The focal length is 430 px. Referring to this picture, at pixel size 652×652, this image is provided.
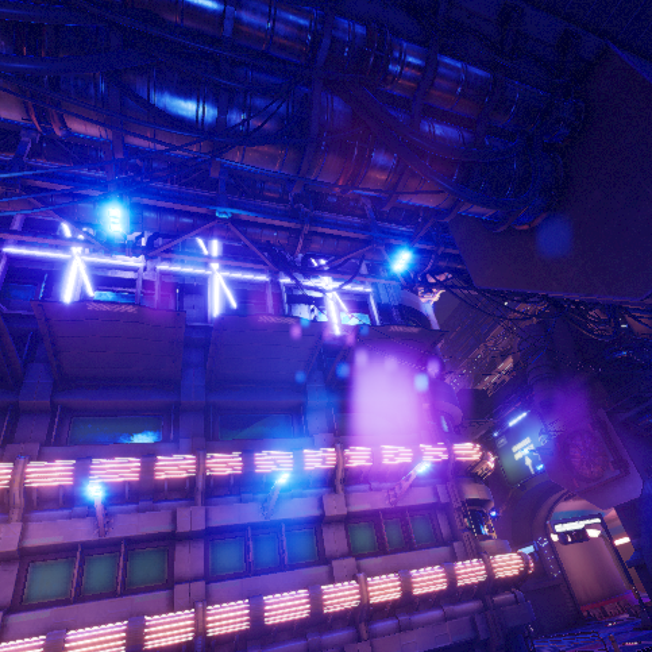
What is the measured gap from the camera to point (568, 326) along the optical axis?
42.9 meters

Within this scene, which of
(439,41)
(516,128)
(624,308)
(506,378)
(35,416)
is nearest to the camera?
(439,41)

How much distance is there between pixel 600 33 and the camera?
29.8 ft

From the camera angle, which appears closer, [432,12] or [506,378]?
[432,12]

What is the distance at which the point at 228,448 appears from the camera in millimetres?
16071

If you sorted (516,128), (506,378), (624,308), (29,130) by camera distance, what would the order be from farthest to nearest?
(506,378) → (624,308) → (29,130) → (516,128)

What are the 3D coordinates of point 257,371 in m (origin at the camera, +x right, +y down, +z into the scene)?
(-2.70, 1.88, 17.51)

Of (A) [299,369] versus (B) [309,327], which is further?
(A) [299,369]

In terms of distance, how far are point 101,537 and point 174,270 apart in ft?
36.4

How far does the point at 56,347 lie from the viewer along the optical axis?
47.9ft

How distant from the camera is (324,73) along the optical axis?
7361mm

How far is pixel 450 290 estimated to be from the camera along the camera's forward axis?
16.0 meters

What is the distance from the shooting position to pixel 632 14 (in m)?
8.86

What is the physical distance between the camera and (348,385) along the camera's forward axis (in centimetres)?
1913

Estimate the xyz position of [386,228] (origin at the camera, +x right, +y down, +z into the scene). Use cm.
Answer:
(223, -344, 1550)

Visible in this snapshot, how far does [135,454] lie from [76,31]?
12.4 m

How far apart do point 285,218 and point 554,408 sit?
3474 centimetres

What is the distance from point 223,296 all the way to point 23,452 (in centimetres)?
931

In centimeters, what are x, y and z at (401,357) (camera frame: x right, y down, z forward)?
(332, 137, 1842)

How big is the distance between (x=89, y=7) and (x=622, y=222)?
9425 mm

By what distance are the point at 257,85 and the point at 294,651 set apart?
15001 millimetres

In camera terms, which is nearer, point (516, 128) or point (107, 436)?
point (516, 128)

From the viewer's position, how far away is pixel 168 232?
1360 centimetres
